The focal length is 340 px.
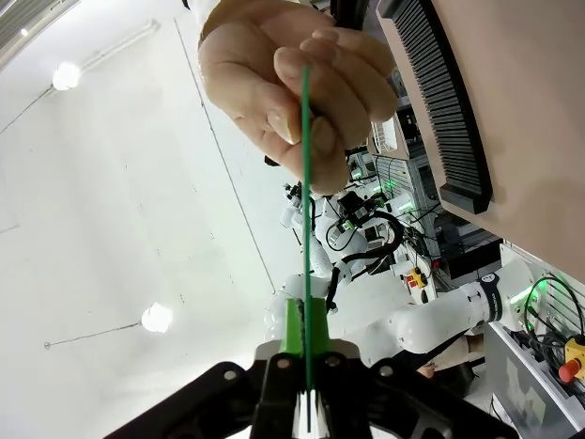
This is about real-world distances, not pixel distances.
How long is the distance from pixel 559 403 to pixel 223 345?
5.058 m

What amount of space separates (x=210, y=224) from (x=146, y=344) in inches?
101.59

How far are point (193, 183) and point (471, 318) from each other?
4654 millimetres

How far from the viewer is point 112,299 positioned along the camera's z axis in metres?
5.084

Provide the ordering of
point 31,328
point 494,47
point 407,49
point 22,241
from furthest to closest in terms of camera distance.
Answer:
1. point 22,241
2. point 31,328
3. point 407,49
4. point 494,47

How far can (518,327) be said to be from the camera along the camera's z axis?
0.728 m

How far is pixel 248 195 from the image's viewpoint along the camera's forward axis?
16.383ft

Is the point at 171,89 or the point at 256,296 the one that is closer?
the point at 171,89

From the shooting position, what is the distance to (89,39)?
12.991 ft

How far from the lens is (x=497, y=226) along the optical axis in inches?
23.12

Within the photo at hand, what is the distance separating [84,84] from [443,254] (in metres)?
5.470

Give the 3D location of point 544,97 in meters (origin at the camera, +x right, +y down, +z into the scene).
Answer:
(0.318, -0.156, 0.323)

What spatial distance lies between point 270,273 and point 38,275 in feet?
12.488

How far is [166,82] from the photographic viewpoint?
454.4 cm

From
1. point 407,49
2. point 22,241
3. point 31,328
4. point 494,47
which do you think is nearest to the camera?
point 494,47

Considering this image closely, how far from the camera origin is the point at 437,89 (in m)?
0.609

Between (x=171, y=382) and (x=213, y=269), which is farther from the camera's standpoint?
(x=213, y=269)

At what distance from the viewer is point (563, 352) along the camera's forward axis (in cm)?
56.6

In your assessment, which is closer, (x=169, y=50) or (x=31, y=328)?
(x=31, y=328)

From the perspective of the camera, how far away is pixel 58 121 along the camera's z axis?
174.67 inches

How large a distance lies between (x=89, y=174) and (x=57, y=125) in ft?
3.469

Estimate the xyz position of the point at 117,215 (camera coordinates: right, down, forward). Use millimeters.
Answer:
(-2765, -68, 4859)

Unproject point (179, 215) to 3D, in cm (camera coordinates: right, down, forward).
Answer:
(-172.2, -6.1, 496.6)
